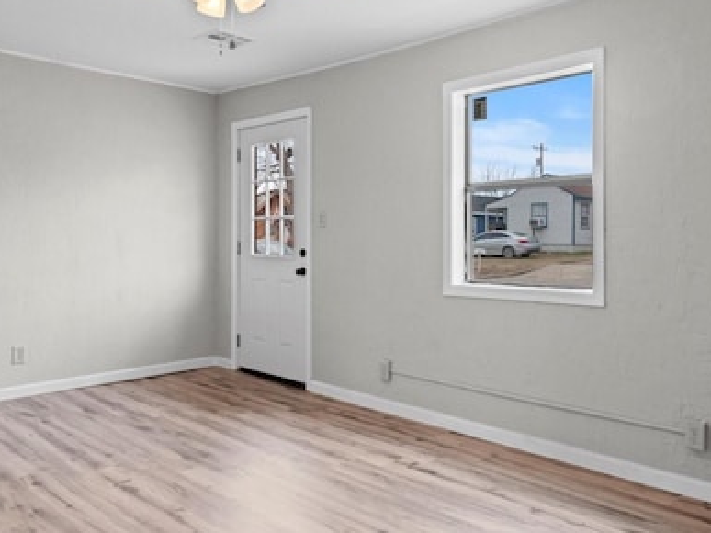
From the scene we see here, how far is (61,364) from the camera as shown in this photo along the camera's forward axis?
17.3 ft

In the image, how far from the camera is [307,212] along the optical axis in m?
5.30

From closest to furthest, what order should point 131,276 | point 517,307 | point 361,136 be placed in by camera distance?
point 517,307 < point 361,136 < point 131,276

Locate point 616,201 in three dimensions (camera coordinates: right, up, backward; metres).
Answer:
(1.39, 0.35, -3.42)

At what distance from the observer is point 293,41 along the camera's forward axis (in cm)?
447

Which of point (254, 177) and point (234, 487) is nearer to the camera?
point (234, 487)

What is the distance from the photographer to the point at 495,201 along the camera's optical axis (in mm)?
4129

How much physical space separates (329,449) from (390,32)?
2667 millimetres

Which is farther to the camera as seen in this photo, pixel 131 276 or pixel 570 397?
pixel 131 276

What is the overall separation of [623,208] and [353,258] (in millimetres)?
2102

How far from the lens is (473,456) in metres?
3.74

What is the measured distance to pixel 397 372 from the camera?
4.60 m

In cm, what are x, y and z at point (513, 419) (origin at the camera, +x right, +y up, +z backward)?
(95, -92, -391)

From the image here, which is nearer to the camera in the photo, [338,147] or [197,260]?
[338,147]

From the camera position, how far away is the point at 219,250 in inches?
246

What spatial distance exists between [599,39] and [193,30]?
8.48ft

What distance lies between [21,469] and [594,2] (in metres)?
3.99

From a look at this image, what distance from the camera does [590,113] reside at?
3585 millimetres

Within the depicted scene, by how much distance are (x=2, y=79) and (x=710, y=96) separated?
476 centimetres

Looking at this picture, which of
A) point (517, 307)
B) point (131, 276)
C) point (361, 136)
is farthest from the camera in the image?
point (131, 276)

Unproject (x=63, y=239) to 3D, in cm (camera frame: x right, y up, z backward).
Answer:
(-235, 22, -527)

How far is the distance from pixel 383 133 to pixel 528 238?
4.42 feet

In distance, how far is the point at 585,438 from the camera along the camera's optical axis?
3.57 m
